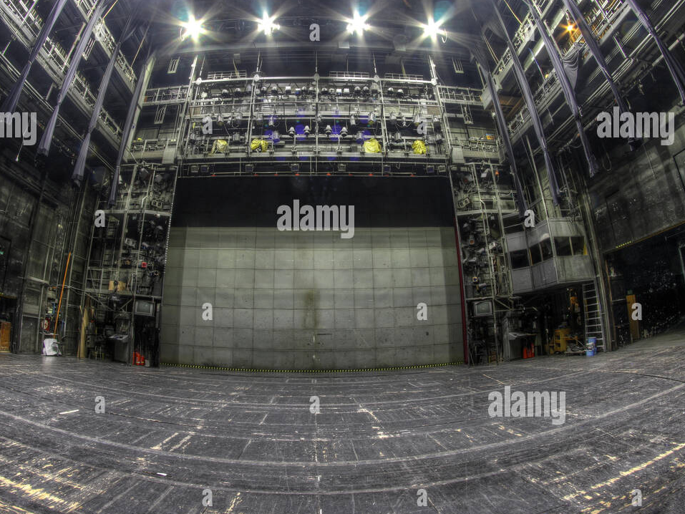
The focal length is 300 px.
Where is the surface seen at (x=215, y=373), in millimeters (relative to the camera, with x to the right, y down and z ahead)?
(-5021, 4450, 11156)

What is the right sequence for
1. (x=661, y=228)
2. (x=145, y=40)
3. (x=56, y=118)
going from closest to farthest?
1. (x=56, y=118)
2. (x=661, y=228)
3. (x=145, y=40)

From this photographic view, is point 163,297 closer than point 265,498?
No

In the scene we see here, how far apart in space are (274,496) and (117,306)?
44.5 feet

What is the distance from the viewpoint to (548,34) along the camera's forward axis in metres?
12.4

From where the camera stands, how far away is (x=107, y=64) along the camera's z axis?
1300 centimetres

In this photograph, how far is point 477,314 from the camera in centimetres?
1383

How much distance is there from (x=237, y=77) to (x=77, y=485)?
1856cm

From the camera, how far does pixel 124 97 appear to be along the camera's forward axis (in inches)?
569

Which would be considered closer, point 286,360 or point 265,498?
point 265,498

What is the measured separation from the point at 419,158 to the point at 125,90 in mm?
15120

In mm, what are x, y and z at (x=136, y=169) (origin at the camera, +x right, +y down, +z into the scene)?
(-9733, -4077, 13033)

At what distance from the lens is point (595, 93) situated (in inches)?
484

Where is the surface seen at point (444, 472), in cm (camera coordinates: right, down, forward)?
(81, 181, 265)

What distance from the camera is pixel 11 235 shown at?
10.8m

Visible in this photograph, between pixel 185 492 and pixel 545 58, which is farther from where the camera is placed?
pixel 545 58

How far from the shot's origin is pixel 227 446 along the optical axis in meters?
3.13

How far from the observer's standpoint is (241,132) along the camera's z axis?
1469 centimetres

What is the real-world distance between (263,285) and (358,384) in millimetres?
7620

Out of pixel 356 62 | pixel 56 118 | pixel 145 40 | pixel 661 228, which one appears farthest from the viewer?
pixel 356 62

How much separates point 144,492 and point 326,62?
67.9ft

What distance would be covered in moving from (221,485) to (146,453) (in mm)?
1059

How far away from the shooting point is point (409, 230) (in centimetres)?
1583
